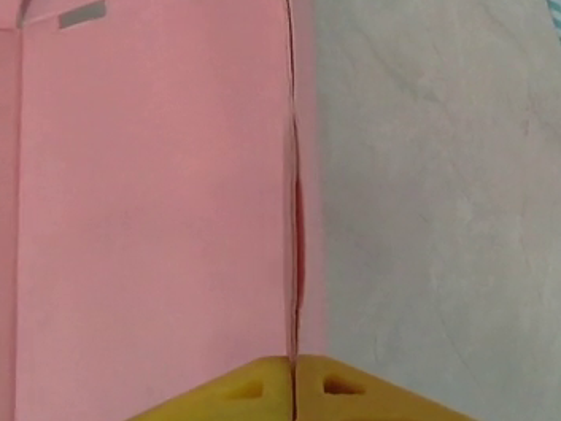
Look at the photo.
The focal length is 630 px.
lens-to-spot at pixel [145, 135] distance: 18.0 centimetres
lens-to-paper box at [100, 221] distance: 18.3 centimetres
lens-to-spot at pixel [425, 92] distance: 28.6 centimetres
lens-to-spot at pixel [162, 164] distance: 17.7 centimetres
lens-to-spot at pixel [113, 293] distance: 18.1 centimetres
